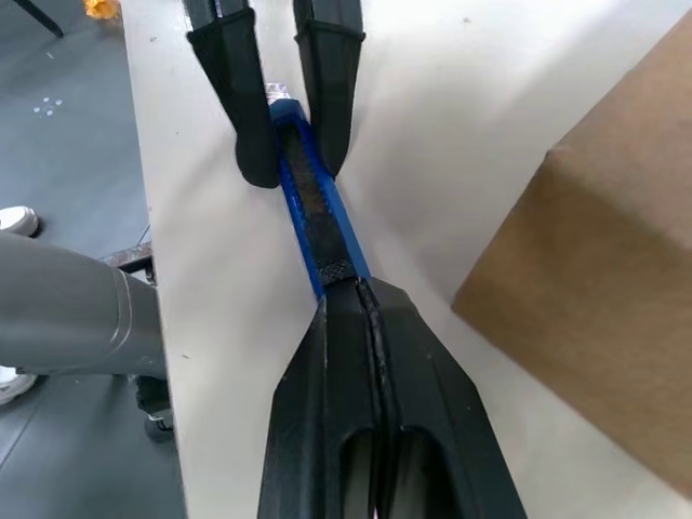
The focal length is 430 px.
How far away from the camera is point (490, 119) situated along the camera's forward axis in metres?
0.146

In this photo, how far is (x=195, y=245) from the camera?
0.127 m

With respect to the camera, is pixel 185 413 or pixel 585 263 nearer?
pixel 585 263

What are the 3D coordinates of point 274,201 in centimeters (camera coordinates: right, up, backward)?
(-2.0, 1.6, -13.2)

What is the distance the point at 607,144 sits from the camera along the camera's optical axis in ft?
0.216

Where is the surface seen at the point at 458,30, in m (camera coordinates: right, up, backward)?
(0.047, 0.087, -0.168)

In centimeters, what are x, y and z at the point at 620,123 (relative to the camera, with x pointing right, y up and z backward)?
(4.5, 2.1, -6.8)

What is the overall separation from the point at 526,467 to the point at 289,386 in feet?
0.212

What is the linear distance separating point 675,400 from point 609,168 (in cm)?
4.6

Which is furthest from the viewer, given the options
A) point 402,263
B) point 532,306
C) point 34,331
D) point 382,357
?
point 34,331

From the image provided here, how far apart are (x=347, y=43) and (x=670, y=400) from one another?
111mm

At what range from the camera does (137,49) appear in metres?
0.171

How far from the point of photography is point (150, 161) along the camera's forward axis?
14.3cm

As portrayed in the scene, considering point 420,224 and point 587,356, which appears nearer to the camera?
point 587,356

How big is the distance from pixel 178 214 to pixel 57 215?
1025mm

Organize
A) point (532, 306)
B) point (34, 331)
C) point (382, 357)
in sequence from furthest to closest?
point (34, 331), point (532, 306), point (382, 357)

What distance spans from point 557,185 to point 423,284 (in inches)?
2.18

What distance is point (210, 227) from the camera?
5.10 inches

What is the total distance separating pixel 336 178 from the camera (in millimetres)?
135

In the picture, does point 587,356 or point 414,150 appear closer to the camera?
point 587,356

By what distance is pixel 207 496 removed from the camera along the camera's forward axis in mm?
96

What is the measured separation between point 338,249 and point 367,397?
0.062m

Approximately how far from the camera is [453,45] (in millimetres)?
164
